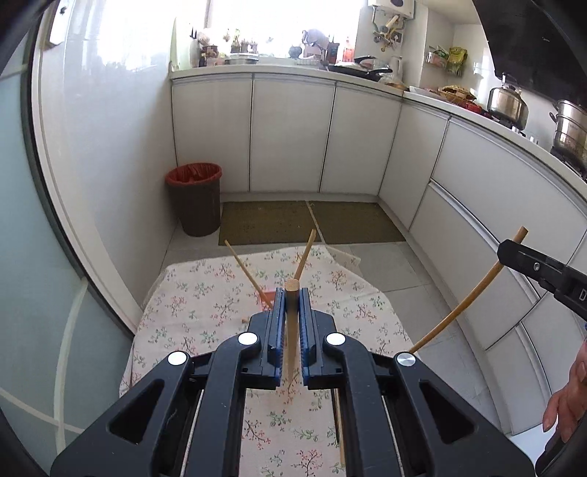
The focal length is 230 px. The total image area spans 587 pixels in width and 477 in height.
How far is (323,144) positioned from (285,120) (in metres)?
0.24

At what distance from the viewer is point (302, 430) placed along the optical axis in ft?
0.95

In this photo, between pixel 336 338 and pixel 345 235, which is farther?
pixel 345 235

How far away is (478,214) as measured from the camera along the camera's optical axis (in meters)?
0.64

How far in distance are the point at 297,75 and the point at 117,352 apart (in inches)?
47.72

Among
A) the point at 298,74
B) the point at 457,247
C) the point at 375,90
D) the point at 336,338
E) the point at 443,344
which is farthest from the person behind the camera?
the point at 375,90

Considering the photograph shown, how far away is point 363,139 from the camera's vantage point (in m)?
1.13

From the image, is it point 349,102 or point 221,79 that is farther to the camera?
point 349,102

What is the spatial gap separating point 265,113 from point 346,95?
420mm

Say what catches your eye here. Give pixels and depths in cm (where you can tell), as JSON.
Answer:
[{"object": "wooden chopstick", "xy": [292, 322]}, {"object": "red liner", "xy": [194, 175], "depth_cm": 102.8}, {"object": "floral table", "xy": [205, 305], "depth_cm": 47.7}]

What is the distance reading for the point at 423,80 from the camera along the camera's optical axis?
1072mm

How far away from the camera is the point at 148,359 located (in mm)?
346

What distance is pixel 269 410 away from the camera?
318mm

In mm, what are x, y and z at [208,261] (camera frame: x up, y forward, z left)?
(-57, 573, 227)

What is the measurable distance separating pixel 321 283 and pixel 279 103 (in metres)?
0.86

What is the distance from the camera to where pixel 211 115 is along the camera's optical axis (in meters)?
0.92

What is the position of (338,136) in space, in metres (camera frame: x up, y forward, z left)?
(0.549, 1.100, -0.236)

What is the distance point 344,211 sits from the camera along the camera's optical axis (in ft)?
4.41
